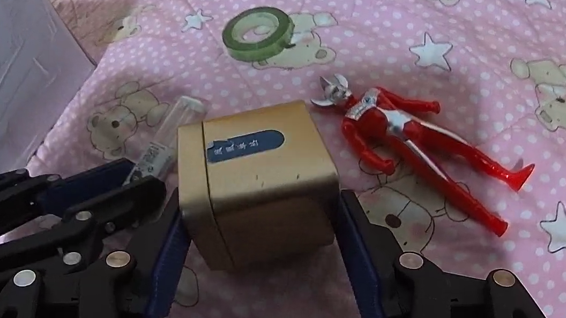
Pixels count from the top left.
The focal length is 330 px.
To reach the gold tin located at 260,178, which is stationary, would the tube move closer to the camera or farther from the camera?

closer

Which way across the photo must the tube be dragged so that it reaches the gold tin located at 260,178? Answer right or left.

right

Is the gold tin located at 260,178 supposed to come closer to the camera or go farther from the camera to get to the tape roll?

farther

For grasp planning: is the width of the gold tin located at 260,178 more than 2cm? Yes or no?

Yes

